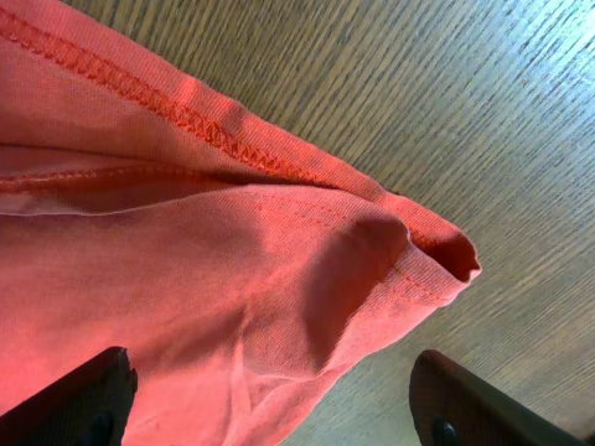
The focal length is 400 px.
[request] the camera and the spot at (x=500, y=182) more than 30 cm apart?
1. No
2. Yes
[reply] 1
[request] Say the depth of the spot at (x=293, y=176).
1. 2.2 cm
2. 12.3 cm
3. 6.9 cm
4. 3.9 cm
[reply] 2
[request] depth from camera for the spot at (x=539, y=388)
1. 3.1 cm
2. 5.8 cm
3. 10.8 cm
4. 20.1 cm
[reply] 4
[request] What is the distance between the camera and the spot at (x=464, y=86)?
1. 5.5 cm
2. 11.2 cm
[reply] 2
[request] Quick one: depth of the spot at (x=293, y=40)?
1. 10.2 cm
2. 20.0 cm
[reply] 1
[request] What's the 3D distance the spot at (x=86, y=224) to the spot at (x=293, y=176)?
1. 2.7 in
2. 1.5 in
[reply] 1
